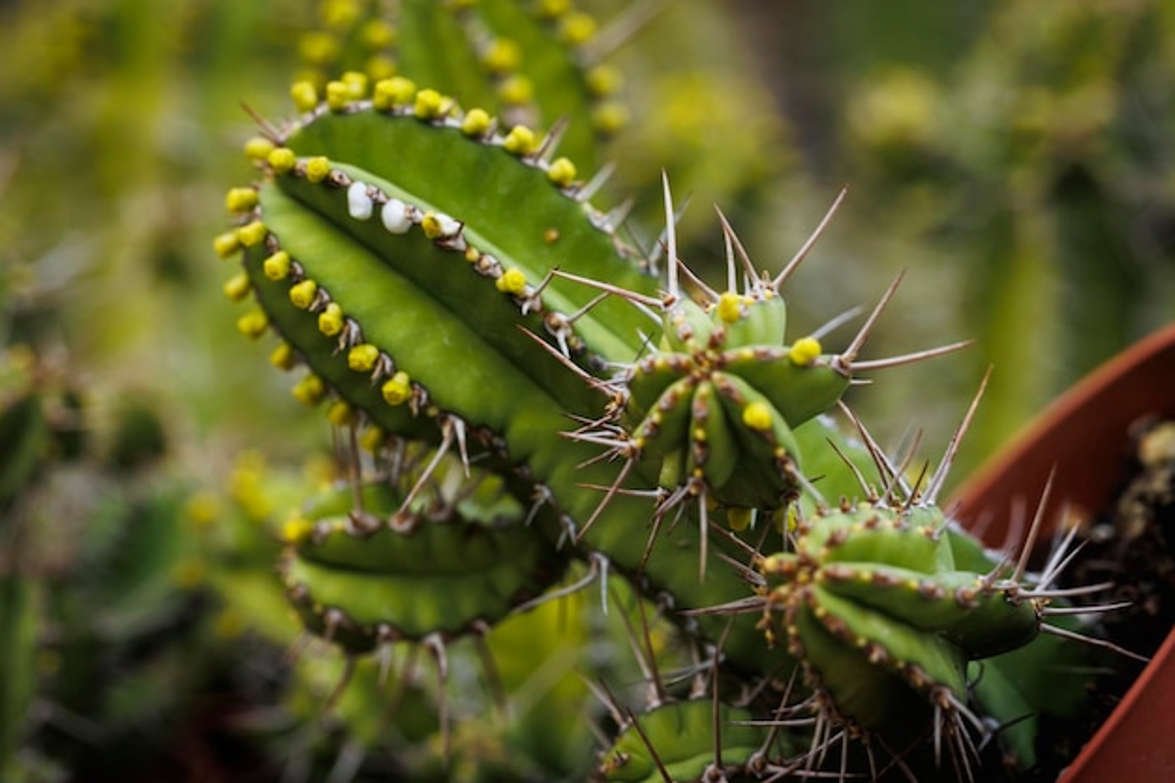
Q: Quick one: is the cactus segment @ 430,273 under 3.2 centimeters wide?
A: No.
